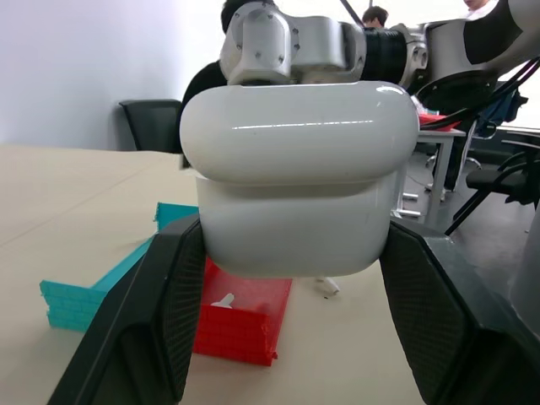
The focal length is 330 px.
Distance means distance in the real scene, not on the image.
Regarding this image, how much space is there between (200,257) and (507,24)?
12.96 inches

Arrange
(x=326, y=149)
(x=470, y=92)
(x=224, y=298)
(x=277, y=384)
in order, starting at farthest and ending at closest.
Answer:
(x=470, y=92), (x=224, y=298), (x=277, y=384), (x=326, y=149)

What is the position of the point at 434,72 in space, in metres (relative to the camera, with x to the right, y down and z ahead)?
(0.152, -0.124, 0.299)

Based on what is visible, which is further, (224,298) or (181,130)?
(224,298)

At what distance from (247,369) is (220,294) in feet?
0.22

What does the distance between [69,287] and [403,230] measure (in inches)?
8.22

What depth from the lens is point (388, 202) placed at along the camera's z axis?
0.08m

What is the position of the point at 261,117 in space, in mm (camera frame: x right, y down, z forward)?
(-2, -20, 73)

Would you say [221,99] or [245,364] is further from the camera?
[245,364]

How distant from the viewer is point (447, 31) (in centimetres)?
29.3

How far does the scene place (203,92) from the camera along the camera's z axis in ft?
0.26

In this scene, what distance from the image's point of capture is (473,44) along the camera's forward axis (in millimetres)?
286

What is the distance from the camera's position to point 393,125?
0.07 m

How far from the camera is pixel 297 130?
0.234 feet

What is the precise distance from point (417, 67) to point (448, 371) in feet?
0.98

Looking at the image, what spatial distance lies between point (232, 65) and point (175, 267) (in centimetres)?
22.5

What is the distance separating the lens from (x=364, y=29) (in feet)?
0.95

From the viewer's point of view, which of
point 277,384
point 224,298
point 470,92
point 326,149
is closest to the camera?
point 326,149

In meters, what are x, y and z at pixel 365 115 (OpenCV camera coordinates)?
(0.021, -0.020, 0.072)

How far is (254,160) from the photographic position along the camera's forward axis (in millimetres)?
72

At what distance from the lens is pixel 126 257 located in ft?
0.98

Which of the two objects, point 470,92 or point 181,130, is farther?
point 470,92
